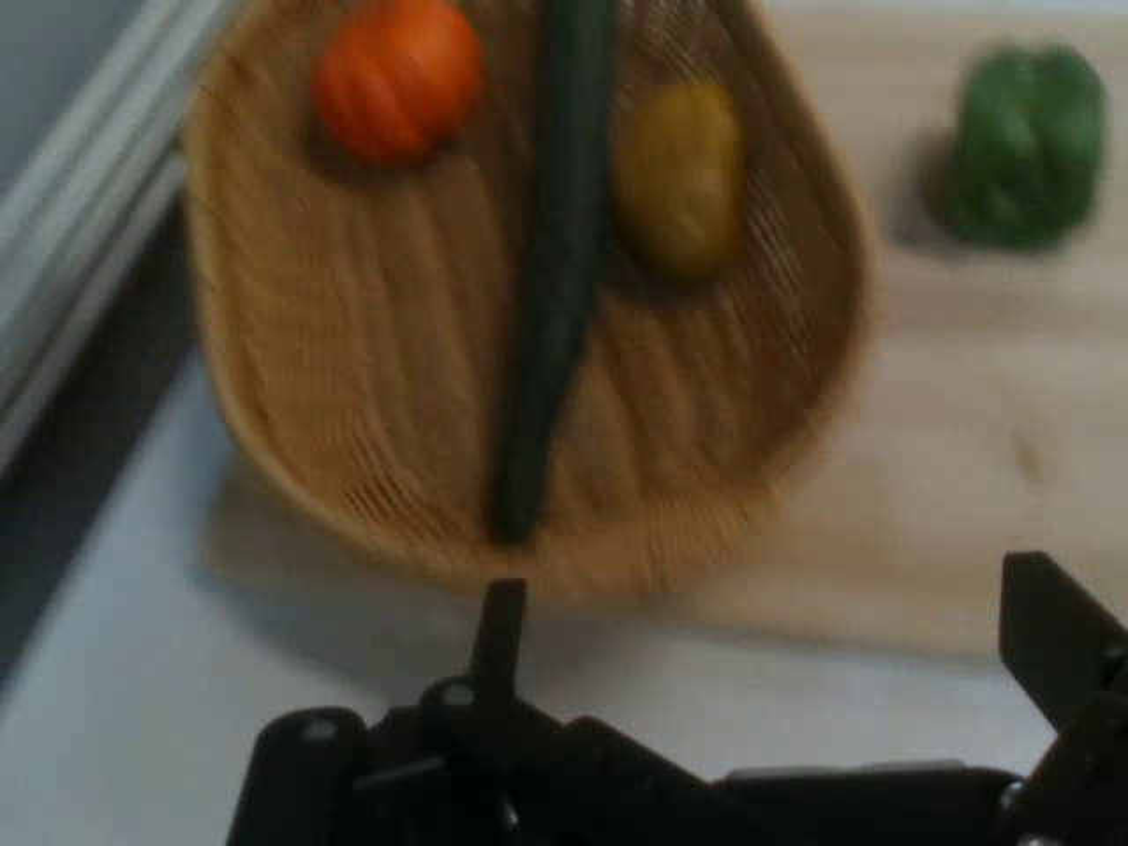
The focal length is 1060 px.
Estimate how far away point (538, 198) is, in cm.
46.9
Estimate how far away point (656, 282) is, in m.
0.482
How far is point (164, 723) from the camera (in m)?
0.416
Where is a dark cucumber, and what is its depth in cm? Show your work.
Location: (566, 268)
Endpoints: (526, 268), (601, 275)
Size in the image = √((601 − 526)² + (275 − 268)²) = 75 px
Physical size ≈ 3.3 cm
Depth = focal length × physical size / size in the image = 1060 × 3.3 / 75 = 46.6 cm
